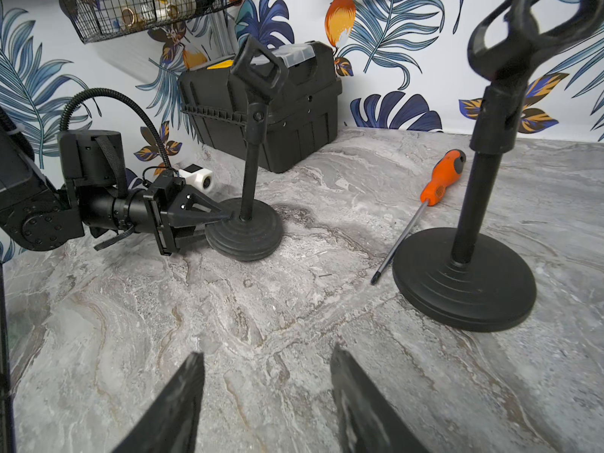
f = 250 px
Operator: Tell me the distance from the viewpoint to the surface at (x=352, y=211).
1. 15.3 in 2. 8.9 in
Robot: 1. 15.3 in
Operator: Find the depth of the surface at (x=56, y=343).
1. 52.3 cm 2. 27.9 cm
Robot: 2. 27.9 cm
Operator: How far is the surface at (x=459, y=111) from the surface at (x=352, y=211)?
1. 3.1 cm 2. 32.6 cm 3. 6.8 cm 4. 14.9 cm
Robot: 2. 32.6 cm
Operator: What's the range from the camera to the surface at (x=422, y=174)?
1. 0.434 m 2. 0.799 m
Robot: 1. 0.434 m
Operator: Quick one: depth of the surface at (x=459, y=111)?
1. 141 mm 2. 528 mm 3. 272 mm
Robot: 2. 528 mm
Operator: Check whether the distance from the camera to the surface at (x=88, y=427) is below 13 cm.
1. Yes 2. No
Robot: 2. No
